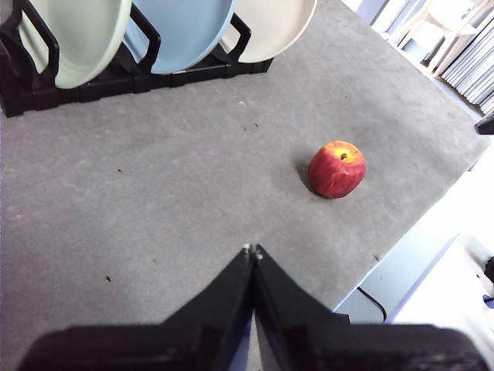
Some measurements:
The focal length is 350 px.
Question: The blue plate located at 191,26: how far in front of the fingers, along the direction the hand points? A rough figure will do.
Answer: 15 in.

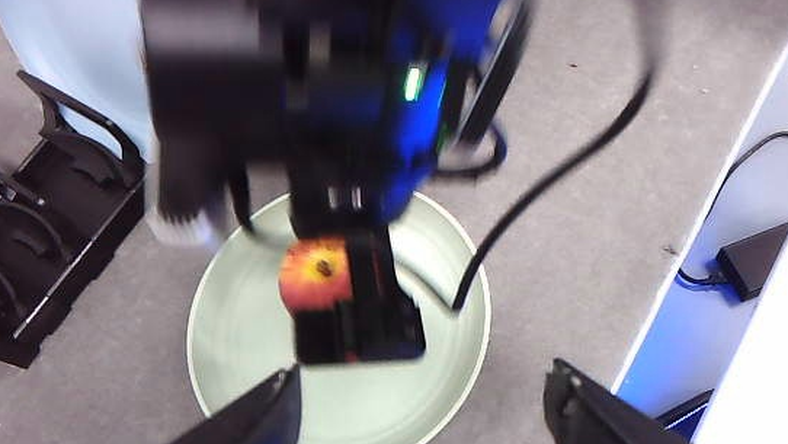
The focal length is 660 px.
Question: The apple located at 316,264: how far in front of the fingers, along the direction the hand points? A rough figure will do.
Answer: 6 in.

